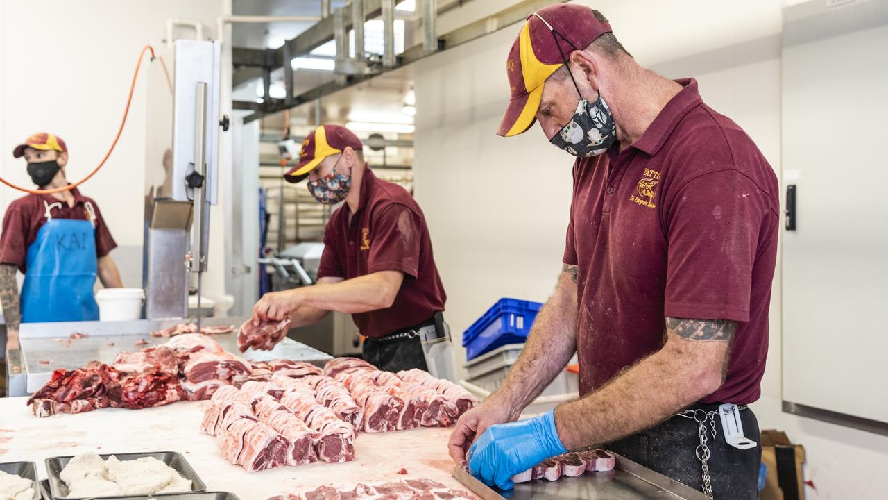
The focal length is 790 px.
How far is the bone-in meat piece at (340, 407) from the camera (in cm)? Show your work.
Endpoints: (315, 387), (361, 424)
Physical span: about 19.4 cm
Span in pixels = sqrt((361 - 315)^2 + (424 - 387)^2) = 59 px
Distance = focal length * physical span / span in pixels = 790 * 19.4 / 59 = 259.8 cm
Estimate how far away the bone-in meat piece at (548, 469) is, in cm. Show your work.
Endpoints: (532, 470), (562, 470)
Physical span: about 7.4 cm
Span in pixels = 562 - 532 = 30 px
Distance = focal length * physical span / span in pixels = 790 * 7.4 / 30 = 194.9 cm
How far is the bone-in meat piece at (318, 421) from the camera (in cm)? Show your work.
Endpoints: (290, 387), (341, 462)
Physical span: about 25.4 cm
Span in pixels = sqrt((341 - 290)^2 + (462 - 387)^2) = 91 px
Distance = focal length * physical span / span in pixels = 790 * 25.4 / 91 = 220.5 cm
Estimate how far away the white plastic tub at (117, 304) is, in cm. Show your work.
Endpoints: (95, 298), (144, 298)
Physical span: about 29.4 cm
Span in pixels = 144 - 95 = 49 px
Distance = focal length * physical span / span in pixels = 790 * 29.4 / 49 = 474.0 cm
